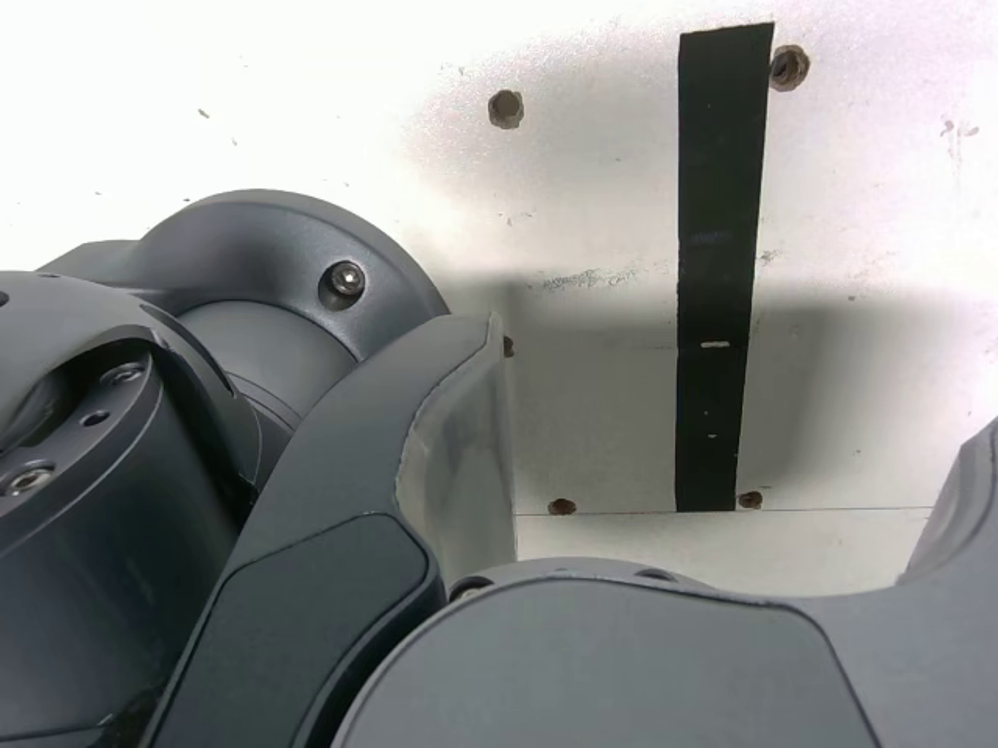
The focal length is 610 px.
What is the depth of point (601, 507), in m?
0.217
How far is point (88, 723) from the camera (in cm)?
8.4
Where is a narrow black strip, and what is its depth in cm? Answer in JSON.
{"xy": [722, 63], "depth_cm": 13.6}
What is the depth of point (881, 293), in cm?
16.2
